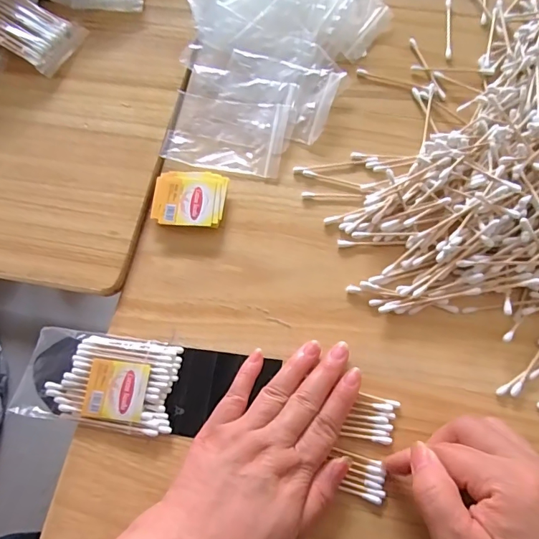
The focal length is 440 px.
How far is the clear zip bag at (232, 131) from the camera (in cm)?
37.8
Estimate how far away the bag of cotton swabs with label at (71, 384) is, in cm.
31.2
